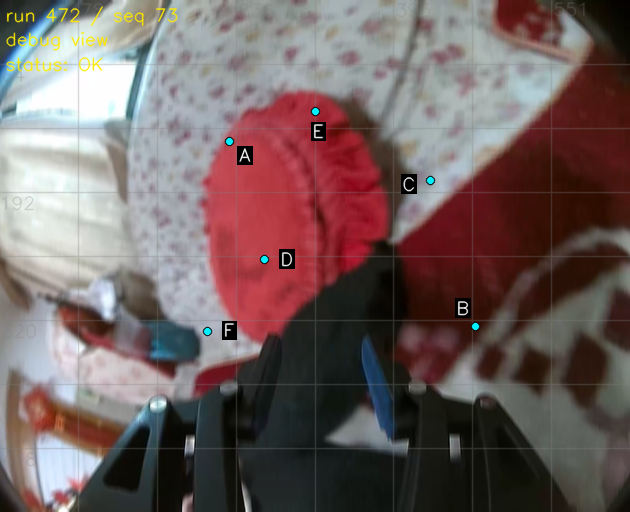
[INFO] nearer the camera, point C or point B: point B
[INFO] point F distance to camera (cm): 83.2
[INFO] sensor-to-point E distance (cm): 22.5
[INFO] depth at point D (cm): 29.0
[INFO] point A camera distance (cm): 28.9
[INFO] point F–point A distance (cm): 73.0
